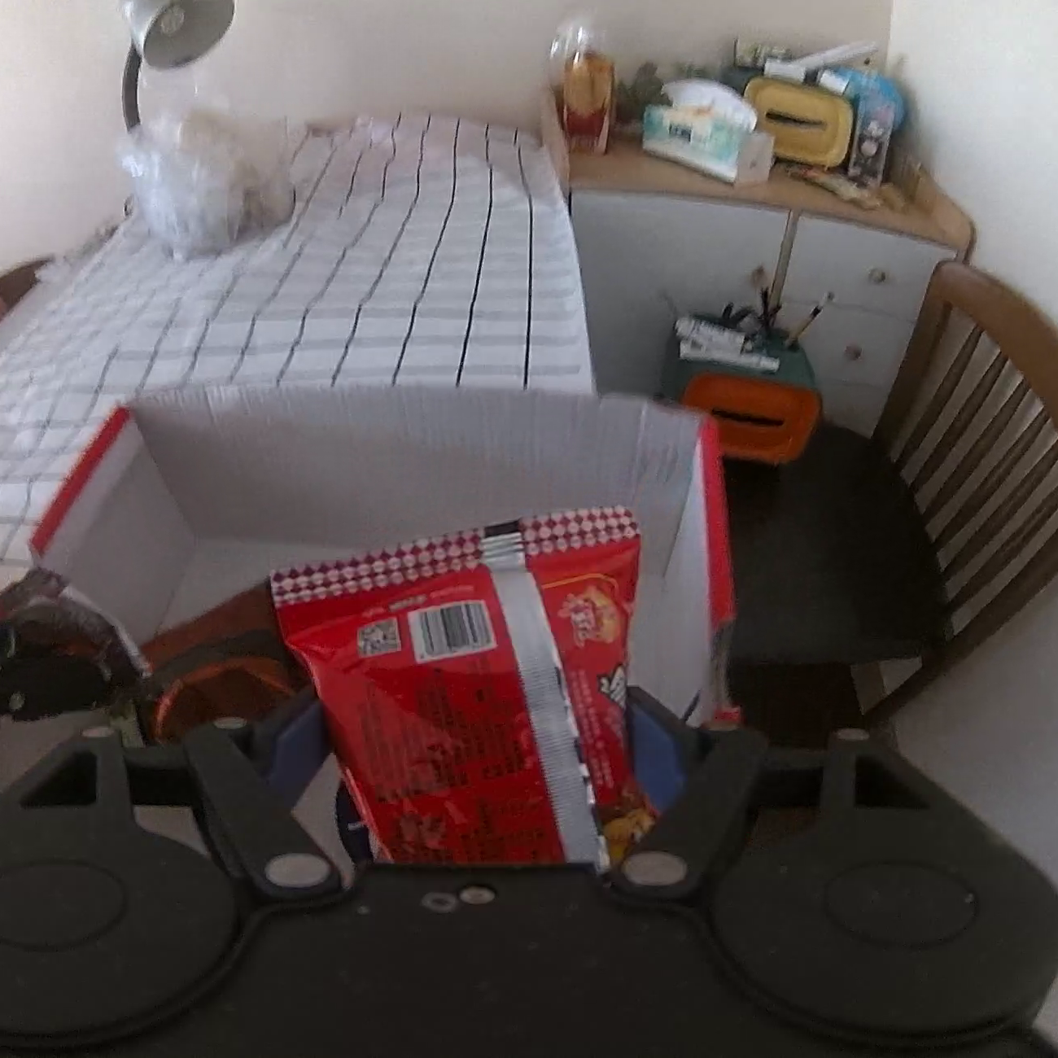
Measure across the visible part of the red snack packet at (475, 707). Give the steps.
True size ≈ 6.5 cm
Opposite edges: (331, 732), (626, 683)
Size in the image = sqrt((626 - 331)^2 + (732 - 683)^2) = 299 px
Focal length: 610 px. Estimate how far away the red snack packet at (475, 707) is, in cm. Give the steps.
Distance = focal length * true size / size in the image = 610 * 6.5 / 299 = 13.3 cm
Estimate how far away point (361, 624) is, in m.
0.135
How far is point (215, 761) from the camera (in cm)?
7.7
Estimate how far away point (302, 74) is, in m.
0.734
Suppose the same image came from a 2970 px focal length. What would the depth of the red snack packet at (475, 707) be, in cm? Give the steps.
Distance = focal length * true size / size in the image = 2970 * 6.5 / 299 = 64.6 cm
